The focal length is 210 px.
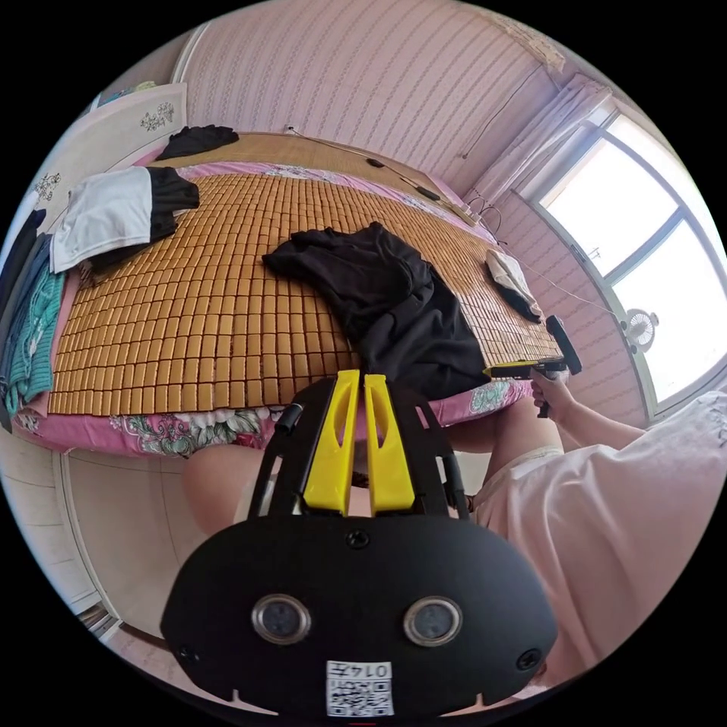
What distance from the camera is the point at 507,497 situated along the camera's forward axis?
0.27 meters

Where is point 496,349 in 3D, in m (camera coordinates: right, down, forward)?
(0.392, -0.044, 0.557)

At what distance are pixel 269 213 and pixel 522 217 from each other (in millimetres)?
2096

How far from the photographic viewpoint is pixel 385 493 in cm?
6.2

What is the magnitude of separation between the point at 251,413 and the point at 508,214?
2422 millimetres

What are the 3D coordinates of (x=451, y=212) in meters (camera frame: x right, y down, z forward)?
(0.533, -0.931, 1.060)

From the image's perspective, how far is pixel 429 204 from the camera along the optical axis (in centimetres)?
97.0

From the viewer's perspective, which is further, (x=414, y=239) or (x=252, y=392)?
(x=414, y=239)

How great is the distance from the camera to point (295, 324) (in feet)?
1.17

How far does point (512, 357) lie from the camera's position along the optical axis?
574mm

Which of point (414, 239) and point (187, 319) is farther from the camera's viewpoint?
point (414, 239)

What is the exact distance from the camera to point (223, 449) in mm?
245

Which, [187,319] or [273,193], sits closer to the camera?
[187,319]

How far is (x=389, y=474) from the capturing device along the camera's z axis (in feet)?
0.22

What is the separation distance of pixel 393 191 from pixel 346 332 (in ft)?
3.13

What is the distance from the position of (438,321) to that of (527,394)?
42.7cm

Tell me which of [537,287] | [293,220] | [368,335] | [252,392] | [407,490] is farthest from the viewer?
[537,287]

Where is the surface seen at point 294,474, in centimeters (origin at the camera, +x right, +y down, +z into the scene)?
(-2.4, 3.8, 6.5)

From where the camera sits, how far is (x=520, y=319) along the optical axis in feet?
2.40

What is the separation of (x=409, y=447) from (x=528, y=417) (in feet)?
1.88

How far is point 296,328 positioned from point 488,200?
2274mm

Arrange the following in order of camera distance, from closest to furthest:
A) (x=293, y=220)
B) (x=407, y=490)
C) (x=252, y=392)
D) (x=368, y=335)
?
(x=407, y=490), (x=252, y=392), (x=368, y=335), (x=293, y=220)

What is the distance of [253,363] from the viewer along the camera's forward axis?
0.30m
